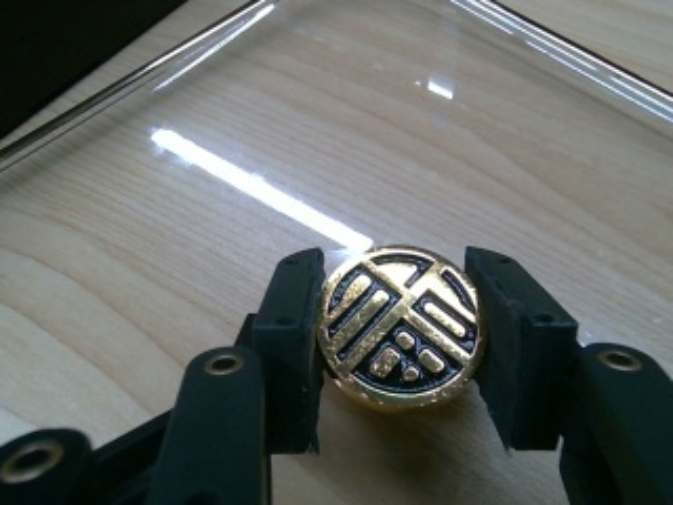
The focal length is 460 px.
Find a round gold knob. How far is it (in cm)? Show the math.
Position in the image: (400, 320)
Endpoints: (400, 247), (400, 409)
Span in the image = 409 − 247 = 162 px
True span ≈ 3.0 cm
Depth = focal length × true span / span in the image = 460 × 3.0 / 162 = 8.5 cm
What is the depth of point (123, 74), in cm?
16.7
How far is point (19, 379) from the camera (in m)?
0.112
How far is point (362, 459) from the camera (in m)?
0.104
